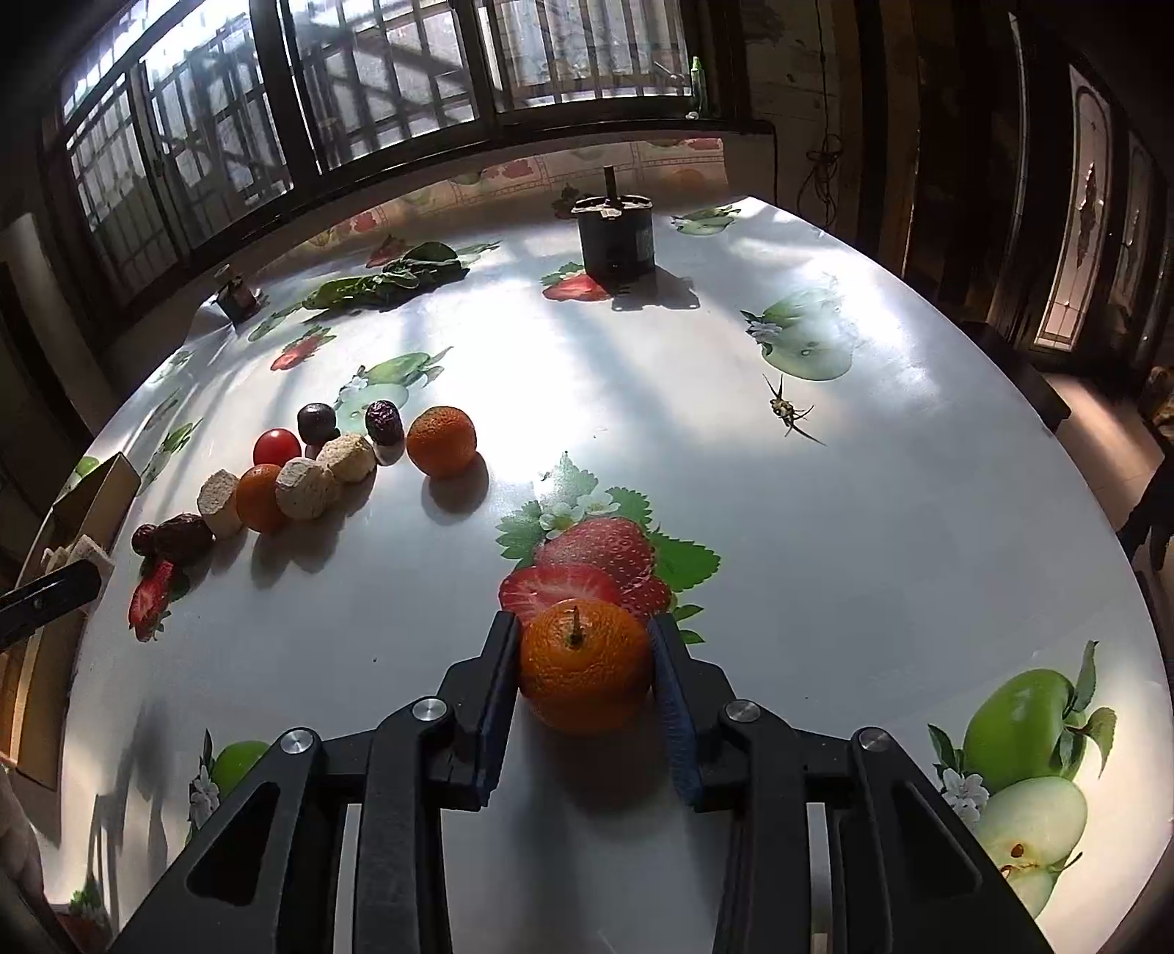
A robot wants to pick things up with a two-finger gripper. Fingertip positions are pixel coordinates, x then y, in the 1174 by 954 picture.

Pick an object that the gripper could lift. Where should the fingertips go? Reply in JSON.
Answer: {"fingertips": [[391, 469], [511, 440]]}

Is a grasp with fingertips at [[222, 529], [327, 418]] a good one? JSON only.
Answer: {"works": false, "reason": "misses"}

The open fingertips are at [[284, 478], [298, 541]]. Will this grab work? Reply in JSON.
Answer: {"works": true}

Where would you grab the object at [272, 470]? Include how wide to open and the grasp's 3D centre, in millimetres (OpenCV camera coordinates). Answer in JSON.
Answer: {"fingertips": [[240, 550], [354, 428]], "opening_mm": 89, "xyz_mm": [-143, -11, 195]}

